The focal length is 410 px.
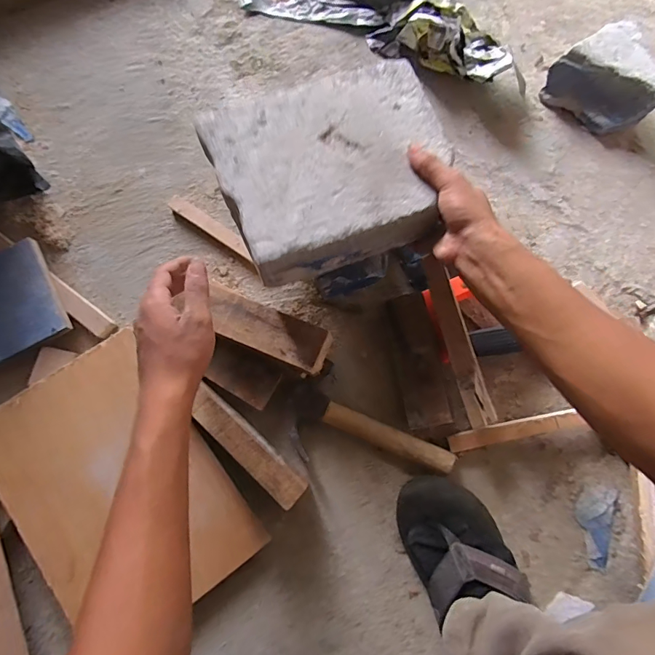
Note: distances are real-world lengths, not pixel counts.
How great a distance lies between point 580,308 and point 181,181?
0.537m

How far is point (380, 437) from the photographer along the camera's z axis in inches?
20.21

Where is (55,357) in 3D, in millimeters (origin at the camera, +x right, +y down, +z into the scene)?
(-349, 39, 532)

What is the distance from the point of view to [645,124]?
63.5cm

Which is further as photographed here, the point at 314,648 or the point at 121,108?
the point at 121,108

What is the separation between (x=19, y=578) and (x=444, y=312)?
1.924ft

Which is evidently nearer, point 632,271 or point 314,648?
point 314,648

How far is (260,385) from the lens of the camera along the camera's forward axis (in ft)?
1.706

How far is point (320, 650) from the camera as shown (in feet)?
1.578

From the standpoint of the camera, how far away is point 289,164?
432mm

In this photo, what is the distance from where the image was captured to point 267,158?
437 millimetres

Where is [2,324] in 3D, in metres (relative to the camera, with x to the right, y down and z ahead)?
(-0.417, -0.004, 0.532)

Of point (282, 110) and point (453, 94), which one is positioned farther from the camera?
point (453, 94)

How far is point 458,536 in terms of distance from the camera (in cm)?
48.3

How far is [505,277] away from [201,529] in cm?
43.1

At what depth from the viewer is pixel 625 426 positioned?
0.321 m

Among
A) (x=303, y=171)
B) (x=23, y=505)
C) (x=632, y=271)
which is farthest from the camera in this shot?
(x=632, y=271)

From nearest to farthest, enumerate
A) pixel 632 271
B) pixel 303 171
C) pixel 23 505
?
pixel 303 171 < pixel 23 505 < pixel 632 271

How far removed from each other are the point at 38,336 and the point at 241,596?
1.338ft

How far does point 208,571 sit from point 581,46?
0.843m

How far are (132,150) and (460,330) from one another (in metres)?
0.539

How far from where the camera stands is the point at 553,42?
2.184ft

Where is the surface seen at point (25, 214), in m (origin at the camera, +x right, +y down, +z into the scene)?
(-0.433, -0.162, 0.594)
